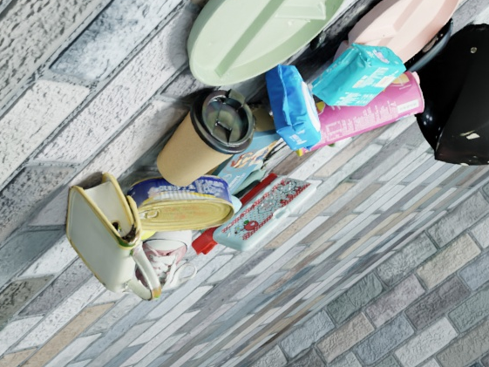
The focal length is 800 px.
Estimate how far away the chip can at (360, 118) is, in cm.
125.3
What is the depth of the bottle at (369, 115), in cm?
134.7
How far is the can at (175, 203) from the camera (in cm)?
112.1
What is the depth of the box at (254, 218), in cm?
136.2
